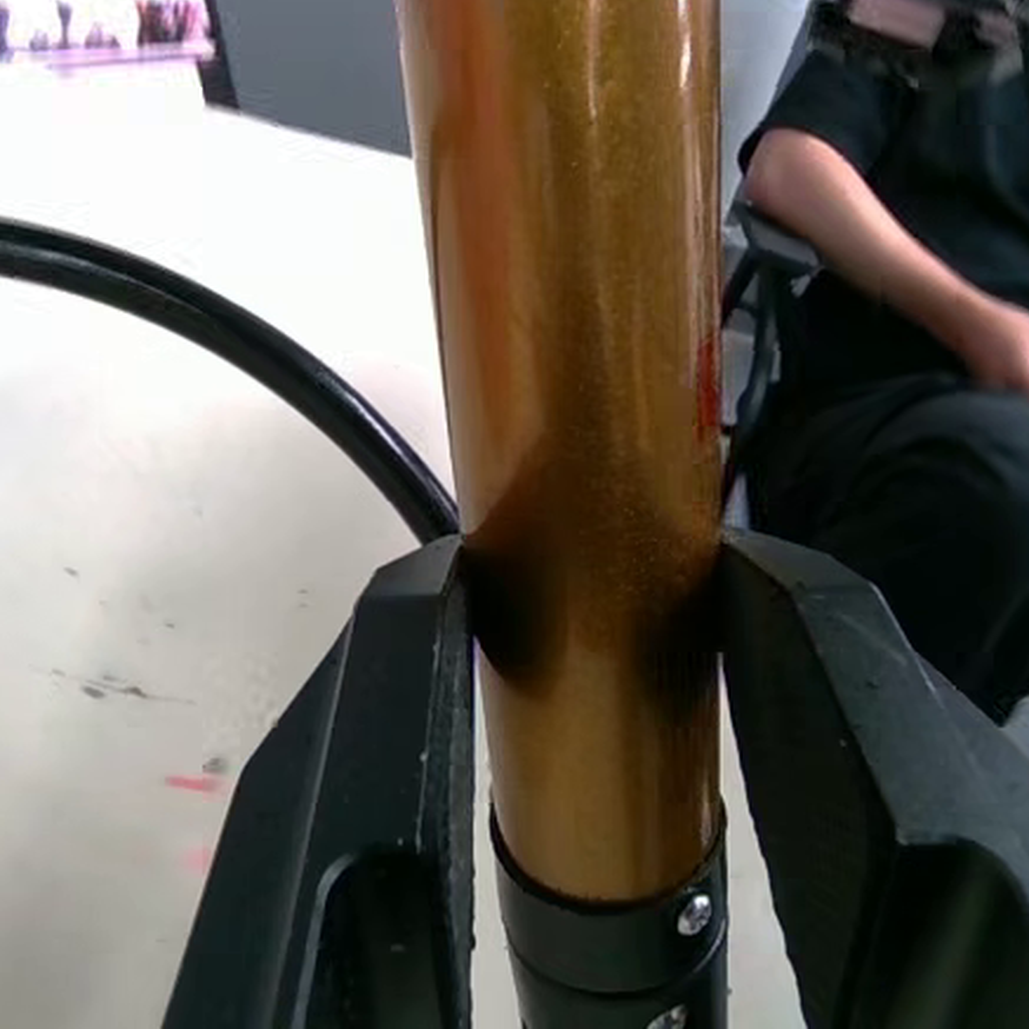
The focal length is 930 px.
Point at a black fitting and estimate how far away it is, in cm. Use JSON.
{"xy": [641, 964], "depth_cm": 9.7}
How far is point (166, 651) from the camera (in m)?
0.214
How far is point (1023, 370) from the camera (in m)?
0.803
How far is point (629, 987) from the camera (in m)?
0.098
